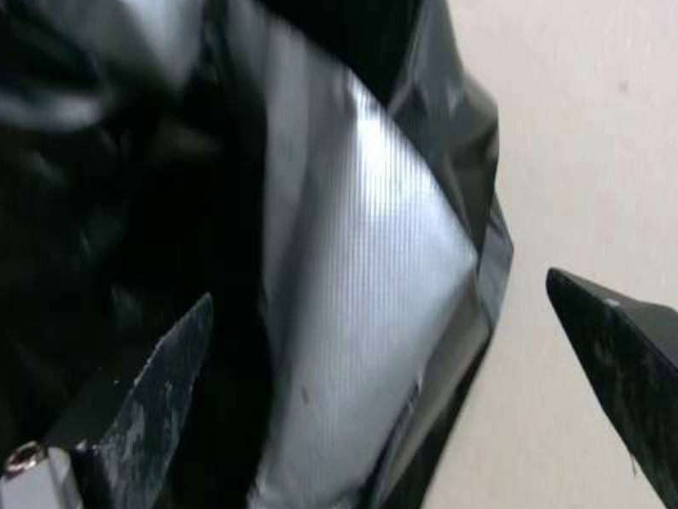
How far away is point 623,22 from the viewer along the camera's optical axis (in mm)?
243

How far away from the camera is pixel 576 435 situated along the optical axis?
0.768 ft

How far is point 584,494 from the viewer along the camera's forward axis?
0.230 metres

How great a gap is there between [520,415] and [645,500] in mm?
70

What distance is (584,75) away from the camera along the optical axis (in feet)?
0.812

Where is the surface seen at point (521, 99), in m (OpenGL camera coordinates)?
(0.115, 0.073, -0.258)

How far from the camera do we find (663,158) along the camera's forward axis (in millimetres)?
231

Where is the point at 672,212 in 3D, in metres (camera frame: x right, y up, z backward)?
(0.188, 0.018, -0.228)

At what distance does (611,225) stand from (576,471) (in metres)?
0.108

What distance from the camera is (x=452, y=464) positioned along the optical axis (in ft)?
0.832

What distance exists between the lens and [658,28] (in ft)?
0.776

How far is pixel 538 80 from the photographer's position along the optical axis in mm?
256

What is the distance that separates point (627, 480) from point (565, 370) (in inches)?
2.09

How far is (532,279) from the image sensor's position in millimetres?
248

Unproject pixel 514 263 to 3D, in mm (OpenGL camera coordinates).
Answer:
(107, -4, -252)

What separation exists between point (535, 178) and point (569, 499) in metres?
0.141

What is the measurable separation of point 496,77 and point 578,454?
0.178 meters

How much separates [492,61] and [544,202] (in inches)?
3.01
